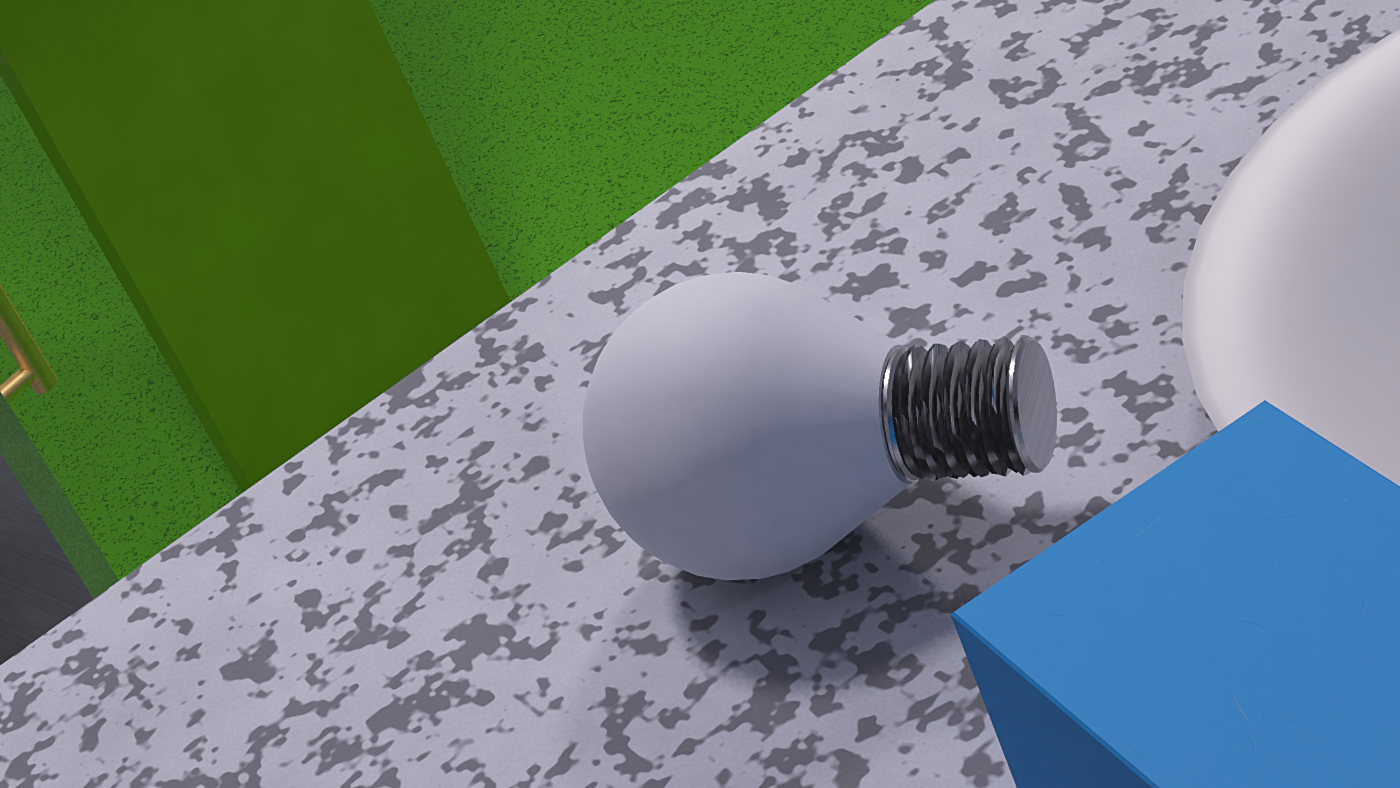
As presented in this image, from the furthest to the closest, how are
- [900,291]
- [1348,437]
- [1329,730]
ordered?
[900,291] > [1348,437] > [1329,730]

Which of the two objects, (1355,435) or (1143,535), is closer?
(1143,535)

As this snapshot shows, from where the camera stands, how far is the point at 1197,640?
0.39 metres

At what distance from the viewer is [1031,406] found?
19.46 inches

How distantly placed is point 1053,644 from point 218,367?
1.37 metres

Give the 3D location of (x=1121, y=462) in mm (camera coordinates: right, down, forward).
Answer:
(81, 13, 523)

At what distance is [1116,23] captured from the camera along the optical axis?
64.3 centimetres

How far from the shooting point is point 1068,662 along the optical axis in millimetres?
399

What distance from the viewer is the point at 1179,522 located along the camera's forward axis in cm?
41.4

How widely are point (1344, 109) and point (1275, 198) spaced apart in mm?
30

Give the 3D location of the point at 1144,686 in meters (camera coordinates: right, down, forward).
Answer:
(0.064, 0.042, 0.391)

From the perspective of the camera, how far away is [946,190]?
0.61 metres

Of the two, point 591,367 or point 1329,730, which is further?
point 591,367

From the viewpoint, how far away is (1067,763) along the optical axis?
1.332 feet

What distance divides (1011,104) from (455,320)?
3.952ft

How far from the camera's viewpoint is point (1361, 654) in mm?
382

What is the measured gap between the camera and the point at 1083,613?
1.332 ft

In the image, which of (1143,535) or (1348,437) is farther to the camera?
(1348,437)

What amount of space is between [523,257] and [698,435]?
1.50 m

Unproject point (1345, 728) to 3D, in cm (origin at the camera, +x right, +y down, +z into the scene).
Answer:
(8.8, 4.6, 37.2)

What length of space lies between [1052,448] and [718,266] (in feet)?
0.45

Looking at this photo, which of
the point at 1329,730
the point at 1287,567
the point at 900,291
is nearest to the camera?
the point at 1329,730

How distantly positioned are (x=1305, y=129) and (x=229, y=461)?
1.30m
